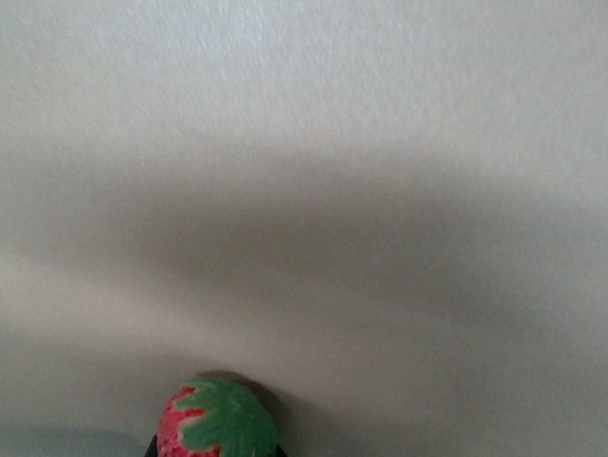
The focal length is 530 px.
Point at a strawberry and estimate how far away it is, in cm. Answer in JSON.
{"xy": [217, 437], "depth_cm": 12.5}
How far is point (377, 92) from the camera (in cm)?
12.3
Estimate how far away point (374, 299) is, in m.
0.138
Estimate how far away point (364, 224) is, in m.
0.132
